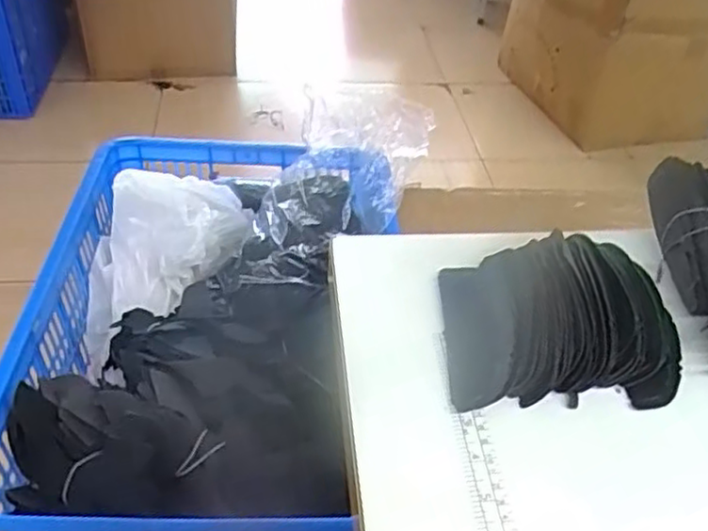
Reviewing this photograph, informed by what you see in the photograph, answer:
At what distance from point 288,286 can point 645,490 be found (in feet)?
1.659

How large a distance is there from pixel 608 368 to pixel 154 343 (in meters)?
0.468

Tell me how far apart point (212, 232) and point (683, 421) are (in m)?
0.630

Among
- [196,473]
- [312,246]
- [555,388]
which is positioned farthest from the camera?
[312,246]

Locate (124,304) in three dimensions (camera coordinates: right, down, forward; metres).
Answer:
(-0.283, 0.048, 0.844)

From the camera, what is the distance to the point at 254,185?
1008mm

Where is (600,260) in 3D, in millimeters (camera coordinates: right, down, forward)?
(172, -4, 477)

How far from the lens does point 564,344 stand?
43.7 cm

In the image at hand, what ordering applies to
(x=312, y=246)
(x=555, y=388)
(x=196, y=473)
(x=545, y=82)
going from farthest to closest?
(x=545, y=82)
(x=312, y=246)
(x=196, y=473)
(x=555, y=388)

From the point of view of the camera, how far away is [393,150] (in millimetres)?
912

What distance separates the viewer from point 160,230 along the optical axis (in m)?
0.871

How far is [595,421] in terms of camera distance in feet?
1.507

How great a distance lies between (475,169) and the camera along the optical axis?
7.191 ft

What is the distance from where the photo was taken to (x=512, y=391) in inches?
17.03

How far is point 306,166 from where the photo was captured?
0.956 metres

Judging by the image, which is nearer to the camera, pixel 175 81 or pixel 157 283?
pixel 157 283

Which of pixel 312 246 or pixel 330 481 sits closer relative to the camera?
pixel 330 481

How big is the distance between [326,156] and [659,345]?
1.949ft

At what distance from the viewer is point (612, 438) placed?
0.461 meters

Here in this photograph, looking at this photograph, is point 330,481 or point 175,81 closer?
point 330,481

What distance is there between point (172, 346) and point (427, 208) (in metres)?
0.446

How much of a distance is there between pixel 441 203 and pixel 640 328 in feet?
1.873

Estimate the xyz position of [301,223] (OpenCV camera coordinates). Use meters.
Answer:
(-0.068, -0.054, 0.885)
